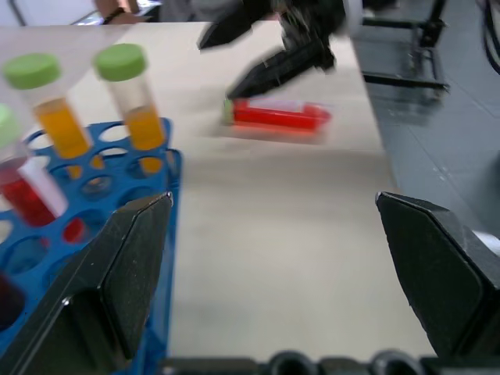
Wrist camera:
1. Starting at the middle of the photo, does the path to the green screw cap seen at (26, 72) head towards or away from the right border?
Away from
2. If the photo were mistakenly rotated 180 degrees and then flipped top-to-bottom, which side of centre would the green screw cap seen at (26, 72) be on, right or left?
Right
